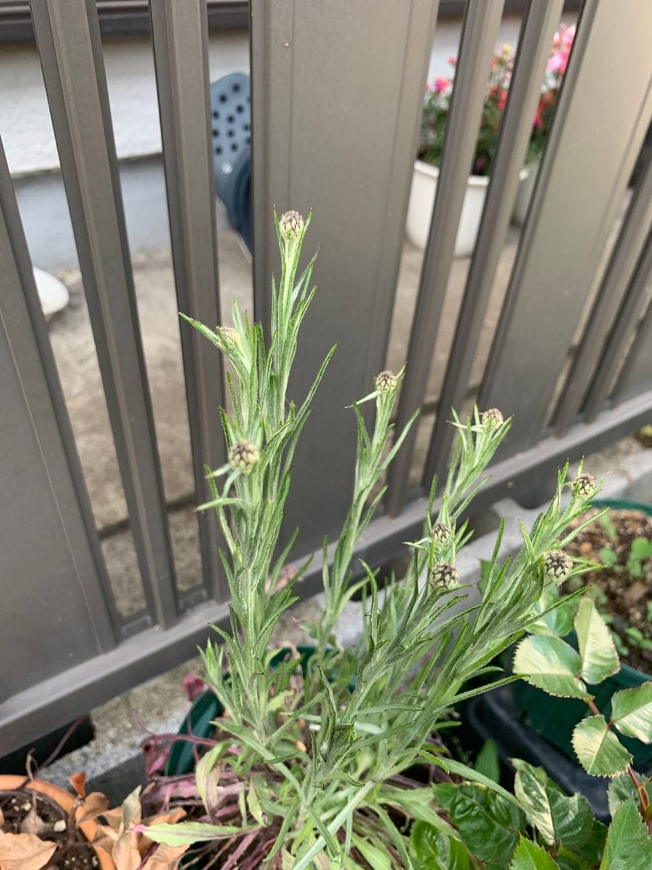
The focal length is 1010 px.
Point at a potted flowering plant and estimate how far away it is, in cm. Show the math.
Location: (482, 144)
Edge pixels: (414, 243), (563, 25)
Size in pixels = √((563 − 414)² + (243 − 25)²) = 264 px
Real size ≈ 40.9 cm
Depth = focal length × real size ÷ size in pixels = 1010 × 40.9 ÷ 264 = 156.5 cm
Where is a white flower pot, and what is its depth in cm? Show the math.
Location: (427, 201)
Edge pixels: (410, 192), (479, 225)
Size in pixels = √((479 − 410)² + (225 − 192)²) = 76 px
Real size ≈ 11.7 cm
Depth = focal length × real size ÷ size in pixels = 1010 × 11.7 ÷ 76 = 155.5 cm
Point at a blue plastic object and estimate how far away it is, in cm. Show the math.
Location: (233, 148)
Edge pixels: (230, 74), (248, 248)
Size in pixels = √((248 − 230)² + (248 − 74)²) = 175 px
Real size ≈ 25.4 cm
Depth = focal length × real size ÷ size in pixels = 1010 × 25.4 ÷ 175 = 146.6 cm
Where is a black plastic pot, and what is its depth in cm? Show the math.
Location: (530, 747)
Edge pixels: (471, 701), (608, 810)
Size in pixels = √((608 − 471)² + (810 − 701)²) = 175 px
Real size ≈ 16.5 cm
Depth = focal length × real size ÷ size in pixels = 1010 × 16.5 ÷ 175 = 95.2 cm
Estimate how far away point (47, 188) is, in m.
1.490
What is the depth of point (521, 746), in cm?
94.6
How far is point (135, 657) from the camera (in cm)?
90.7
